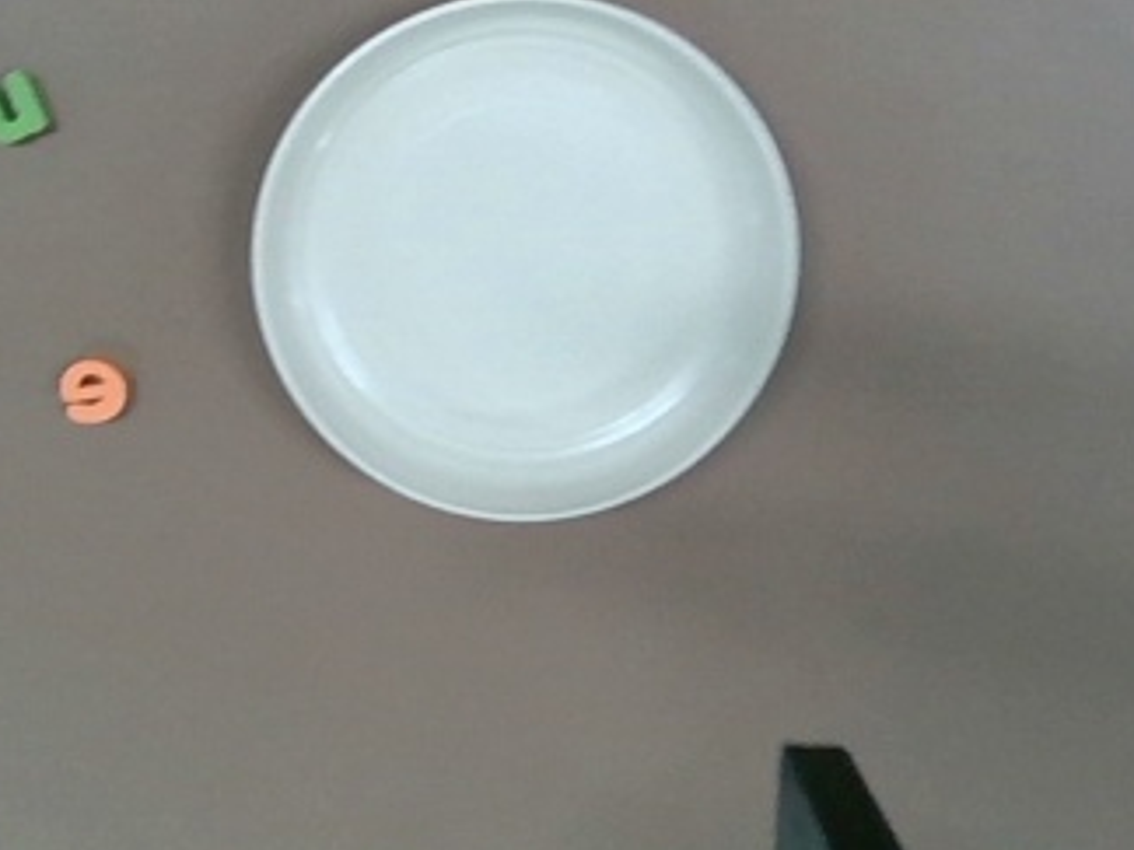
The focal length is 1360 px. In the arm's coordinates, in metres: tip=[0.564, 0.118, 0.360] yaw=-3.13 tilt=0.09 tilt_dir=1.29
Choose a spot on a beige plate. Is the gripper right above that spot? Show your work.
Beige plate: at (526, 253)
Where the gripper would land: (468, 247)
Error right in the image ≈ 0.022 m
Error up in the image ≈ -0.003 m
Image right, in the arm's axes = (cos(yaw), sin(yaw)) = (cos(-3.13), sin(-3.13)) = (-1.000, -0.012)
Image up, in the arm's axes = (-sin(yaw), cos(yaw)) = (0.012, -1.000)
Move = error right · image right + error up · image up = 0.022 · (-1.000, -0.012) + (-0.003) · (0.012, -1.000) = (-0.022, 0.003) m
Target = tip + move = (0.564, 0.118) + (-0.022, 0.003) = (0.542, 0.121) m
Distance to move = √((-0.022)² + 0.003²) = 0.022 m
Lined up (within 0.02 m)? 0.022 ≥ 0.02, so no
